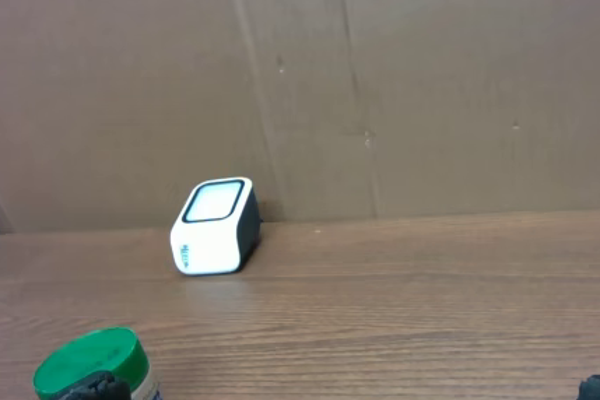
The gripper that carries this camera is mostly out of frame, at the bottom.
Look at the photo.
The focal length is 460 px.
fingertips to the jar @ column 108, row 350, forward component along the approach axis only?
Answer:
176 millimeters
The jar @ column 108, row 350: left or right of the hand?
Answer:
left
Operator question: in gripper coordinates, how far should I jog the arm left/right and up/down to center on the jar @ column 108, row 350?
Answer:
176 millimeters left / 134 millimeters down
